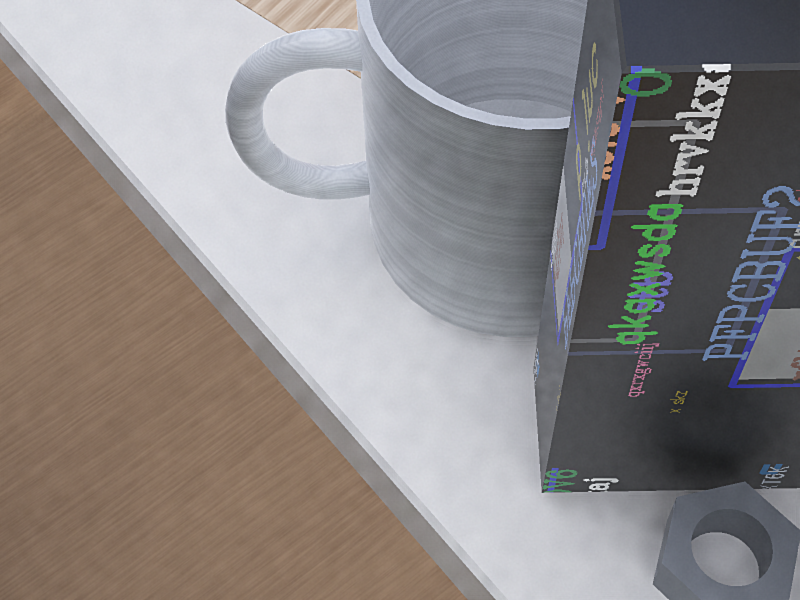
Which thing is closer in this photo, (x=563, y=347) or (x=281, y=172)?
(x=563, y=347)

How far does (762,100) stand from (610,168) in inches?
1.16

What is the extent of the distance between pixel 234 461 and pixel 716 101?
1.049 meters

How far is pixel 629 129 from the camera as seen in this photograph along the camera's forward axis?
0.238 meters

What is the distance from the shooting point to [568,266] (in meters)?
0.306

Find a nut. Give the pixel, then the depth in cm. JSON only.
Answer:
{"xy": [736, 521], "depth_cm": 36.7}

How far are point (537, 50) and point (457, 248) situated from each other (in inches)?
3.27

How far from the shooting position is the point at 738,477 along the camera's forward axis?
372 mm

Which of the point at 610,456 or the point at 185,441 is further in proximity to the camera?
the point at 185,441

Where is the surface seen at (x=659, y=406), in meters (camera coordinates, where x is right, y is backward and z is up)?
(0.061, -0.334, -0.025)

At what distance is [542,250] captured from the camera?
36.4cm

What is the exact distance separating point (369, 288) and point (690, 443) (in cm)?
11.0

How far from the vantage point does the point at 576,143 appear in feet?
0.942

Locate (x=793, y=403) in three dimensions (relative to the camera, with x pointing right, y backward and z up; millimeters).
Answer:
(93, -333, -24)

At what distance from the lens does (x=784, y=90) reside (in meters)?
0.230

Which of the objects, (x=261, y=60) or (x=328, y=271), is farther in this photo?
(x=328, y=271)

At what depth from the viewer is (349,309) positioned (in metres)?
0.411

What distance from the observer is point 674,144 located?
242 mm
